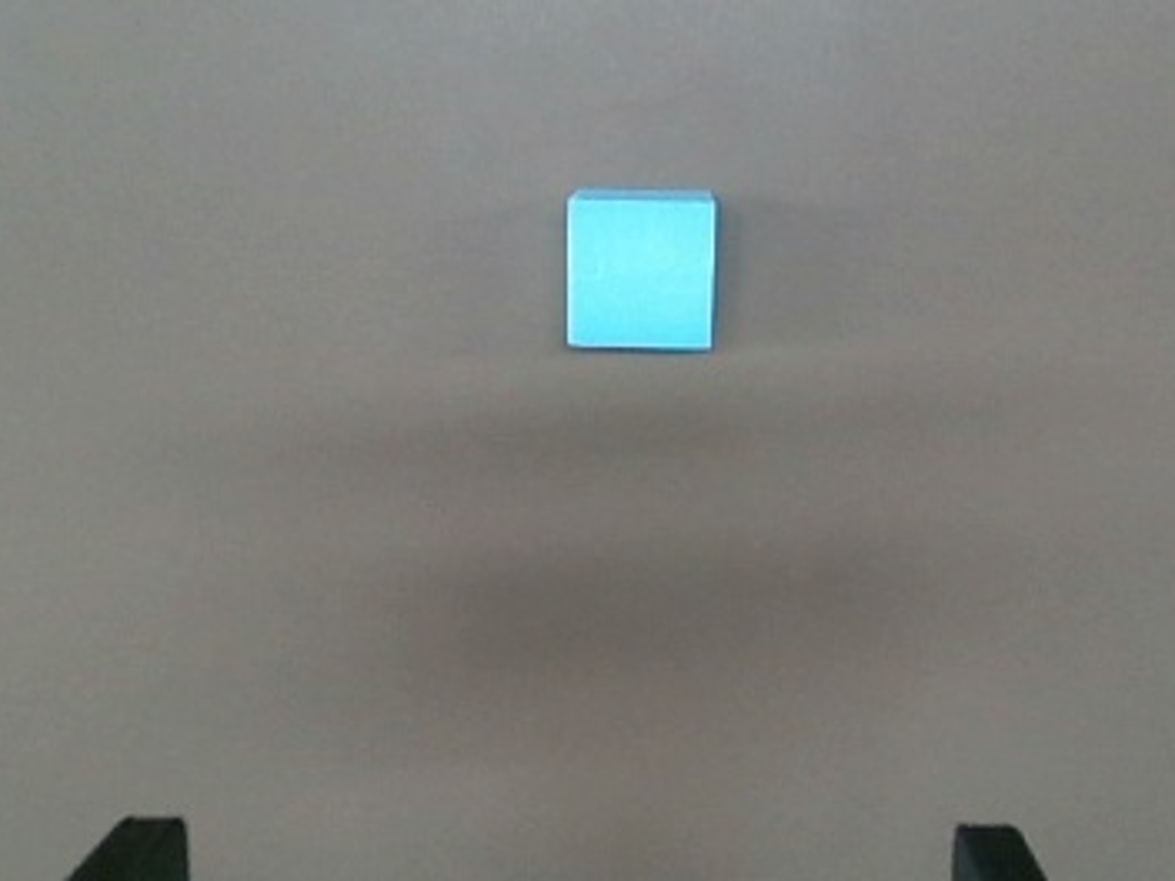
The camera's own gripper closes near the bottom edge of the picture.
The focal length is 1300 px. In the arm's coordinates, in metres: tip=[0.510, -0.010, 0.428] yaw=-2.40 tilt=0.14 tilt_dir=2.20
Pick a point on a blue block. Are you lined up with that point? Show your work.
Blue block: pixel (635, 245)
Spot straight below the gripper: (646, 304)
Gap right in the picture ≈ -0.003 m
Gap up in the picture ≈ 0.025 m
Picture right, in the arm's axes = (cos(yaw), sin(yaw)) = (cos(-2.40), sin(-2.40)) = (-0.737, -0.675)
Picture up, in the arm's axes = (-sin(yaw), cos(yaw)) = (0.675, -0.737)
Move = gap right · picture right + gap up · picture up = -0.003 · (-0.737, -0.675) + 0.025 · (0.675, -0.737) = (0.019, -0.016) m
Goal = tip + move = (0.510, -0.010) + (0.019, -0.016) = (0.529, -0.026) m
Distance to move = √(0.019² + (-0.016)²) = 0.025 m
Lined up (within 0.02 m)? 0.025 ≥ 0.02, so no
